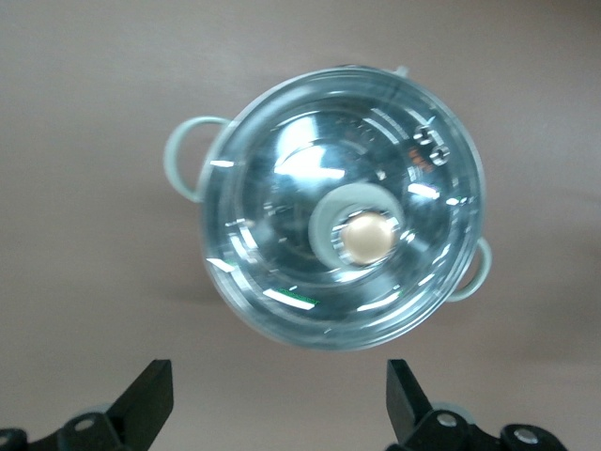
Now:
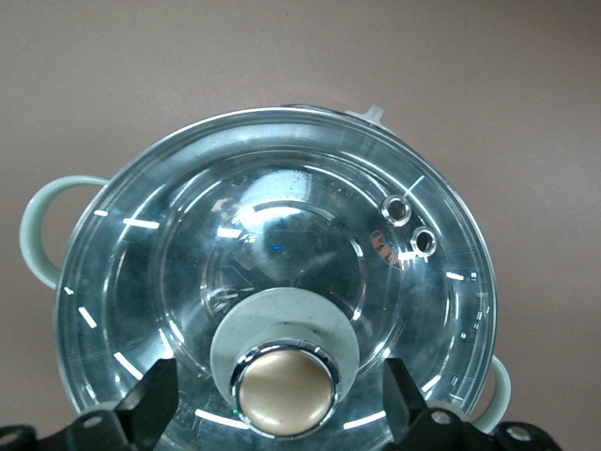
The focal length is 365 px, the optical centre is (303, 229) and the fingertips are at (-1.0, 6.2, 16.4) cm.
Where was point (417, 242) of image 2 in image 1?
[435, 155]
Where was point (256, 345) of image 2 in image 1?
[344, 216]
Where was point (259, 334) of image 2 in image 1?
[344, 211]
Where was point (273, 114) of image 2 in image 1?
[336, 72]
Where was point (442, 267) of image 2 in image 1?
[450, 172]
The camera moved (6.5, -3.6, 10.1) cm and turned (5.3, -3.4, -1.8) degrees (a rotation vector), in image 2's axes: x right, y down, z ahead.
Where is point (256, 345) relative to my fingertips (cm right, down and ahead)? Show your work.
Same point in image 1: (344, 216)
Lens distortion: small
Corrected for the turn = (344, 216) rotated by (-5.3, 3.4, 1.8) degrees = (366, 251)
Disparity in x = 366 - 256 = 110 px
Pixels from centre = 366 - 303 = 63 px
Depth = (focal length * move right - pixels from centre * move ahead) / disparity = (365 * 6.5 - 63 * 10.1) / 110 = (2372.5 - 636.3) / 110 = 1736.2 / 110 = 15.8 cm
Right of the camera = (x - centre x) * depth / focal length = (256 - 303) * 15.8 / 365 = -2.0 cm
Down from the camera = (y - centre y) * depth / focal length = (345 - 229) * 15.8 / 365 = 5.0 cm
From the fingertips = (right, down, depth) - fingertips = (-2.0, 5.0, 15.8) - (-1.0, 6.2, 16.4) = (-1.0, -1.2, -0.6) cm
Is that point where the fingertips would close? maybe
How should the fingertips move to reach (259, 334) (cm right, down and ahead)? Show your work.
Same point in image 1: (344, 211)
Lens distortion: small
Corrected for the turn = (344, 211) rotated by (-5.3, 3.4, 1.8) degrees = (366, 246)
Disparity in x = 366 - 259 = 107 px
Pixels from centre = 366 - 303 = 63 px
Depth = (focal length * move right - pixels from centre * move ahead) / disparity = (365 * 6.5 - 63 * 10.1) / 107 = (2372.5 - 636.3) / 107 = 1736.2 / 107 = 16.2 cm
Right of the camera = (x - centre x) * depth / focal length = (259 - 303) * 16.2 / 365 = -2.0 cm
Down from the camera = (y - centre y) * depth / focal length = (334 - 229) * 16.2 / 365 = 4.7 cm
From the fingertips = (right, down, depth) - fingertips = (-2.0, 4.7, 16.2) - (-1.0, 6.2, 16.4) = (-1.0, -1.5, -0.2) cm
Is that point where the fingertips would close? maybe
